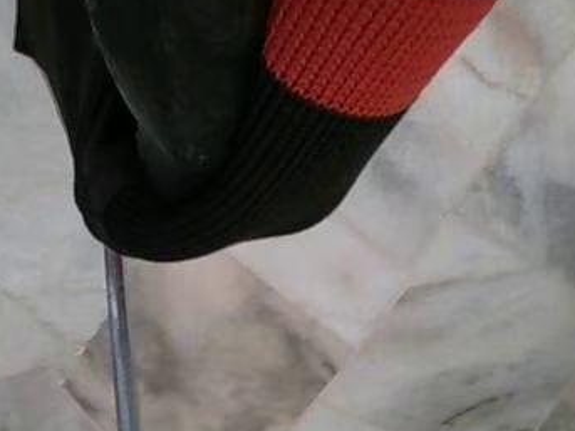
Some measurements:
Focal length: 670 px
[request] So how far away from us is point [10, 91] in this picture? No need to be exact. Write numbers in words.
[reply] Sixty-eight centimetres.
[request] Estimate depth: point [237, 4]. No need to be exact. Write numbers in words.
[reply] Six centimetres.
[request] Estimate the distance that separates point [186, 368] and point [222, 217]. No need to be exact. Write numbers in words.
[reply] Eighty-one centimetres.
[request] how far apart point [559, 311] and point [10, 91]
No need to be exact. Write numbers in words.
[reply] Seventy-two centimetres.
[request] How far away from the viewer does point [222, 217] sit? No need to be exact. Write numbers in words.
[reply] Eight centimetres.
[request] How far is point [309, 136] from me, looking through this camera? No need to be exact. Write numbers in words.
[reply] Seven centimetres.
